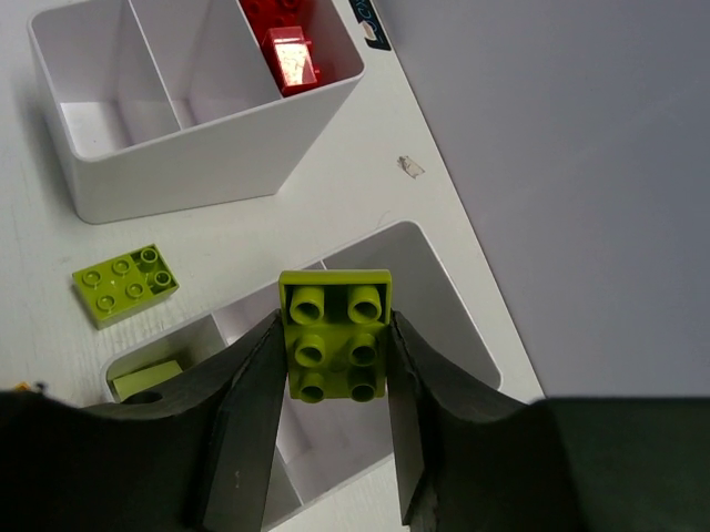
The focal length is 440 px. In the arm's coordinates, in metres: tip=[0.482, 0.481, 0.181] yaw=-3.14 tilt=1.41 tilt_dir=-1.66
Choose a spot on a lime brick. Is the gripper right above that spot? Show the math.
Lime brick: pixel (336, 330)
Spot straight below the gripper: (336, 320)
Offset right in the image ≈ -0.007 m
Offset up in the image ≈ -0.009 m
Image right, in the arm's axes = (cos(yaw), sin(yaw)) = (cos(-3.14), sin(-3.14)) = (-1.000, -0.002)
Image up, in the arm's axes = (-sin(yaw), cos(yaw)) = (0.002, -1.000)
Move = offset right × image right + offset up × image up = -0.007 × (-1.000, -0.002) + (-0.009) × (0.002, -1.000) = (0.007, 0.009) m
Goal = tip + move = (0.482, 0.481) + (0.007, 0.009) = (0.489, 0.490) m
Length of the move = √(0.007² + 0.009²) = 0.011 m
Lined up (within 0.02 m)? 0.011 < 0.02, so yes
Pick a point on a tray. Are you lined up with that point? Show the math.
Tray: pixel (444, 316)
Spot straight below the gripper: (336, 320)
Offset right in the image ≈ 0.076 m
Offset up in the image ≈ 0.029 m
Image right, in the arm's axes = (cos(yaw), sin(yaw)) = (cos(-3.14), sin(-3.14)) = (-1.000, -0.002)
Image up, in the arm's axes = (-sin(yaw), cos(yaw)) = (0.002, -1.000)
Move = offset right × image right + offset up × image up = 0.076 × (-1.000, -0.002) + 0.029 × (0.002, -1.000) = (-0.076, -0.029) m
Goal = tip + move = (0.482, 0.481) + (-0.076, -0.029) = (0.406, 0.452) m
Length of the move = √((-0.076)² + (-0.029)²) = 0.081 m
Lined up (within 0.02 m)? 0.081 ≥ 0.02, so no
